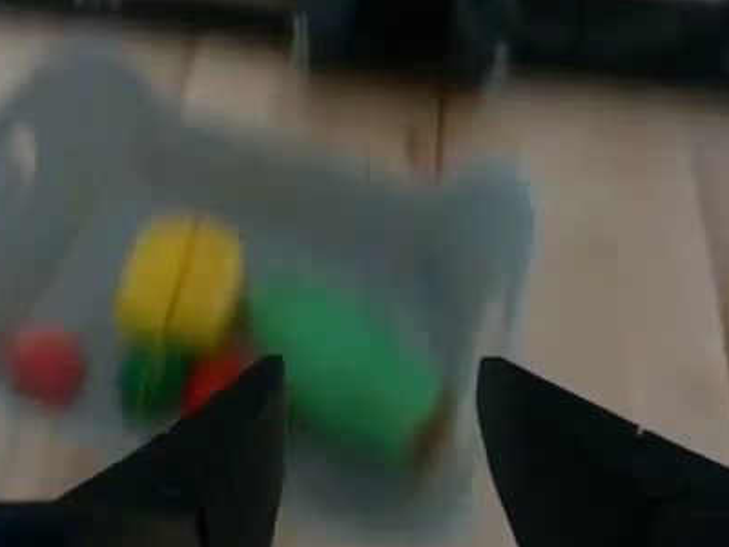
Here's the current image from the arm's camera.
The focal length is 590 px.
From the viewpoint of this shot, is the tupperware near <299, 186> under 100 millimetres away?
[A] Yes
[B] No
B
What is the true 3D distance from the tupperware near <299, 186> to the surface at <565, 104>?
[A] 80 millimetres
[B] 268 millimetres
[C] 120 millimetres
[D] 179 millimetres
D
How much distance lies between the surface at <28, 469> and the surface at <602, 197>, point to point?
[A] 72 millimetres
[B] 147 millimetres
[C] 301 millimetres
C
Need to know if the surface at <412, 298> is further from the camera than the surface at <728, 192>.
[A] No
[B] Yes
A
